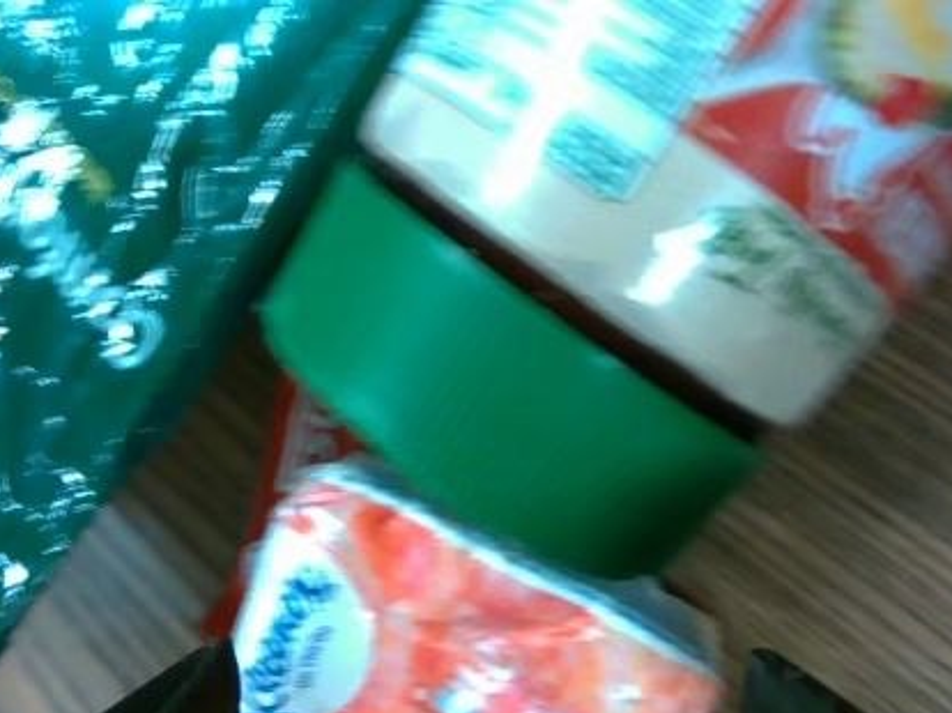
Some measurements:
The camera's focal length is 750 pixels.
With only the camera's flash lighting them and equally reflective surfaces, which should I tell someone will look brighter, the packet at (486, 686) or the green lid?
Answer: The green lid
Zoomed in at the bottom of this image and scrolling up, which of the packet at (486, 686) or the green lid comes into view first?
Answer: The packet
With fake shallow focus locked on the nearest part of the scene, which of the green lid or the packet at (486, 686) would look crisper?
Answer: The green lid
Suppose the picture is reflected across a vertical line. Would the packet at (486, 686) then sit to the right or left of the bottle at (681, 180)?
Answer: Right
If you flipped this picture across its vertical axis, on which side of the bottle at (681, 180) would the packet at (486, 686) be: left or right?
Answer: Right
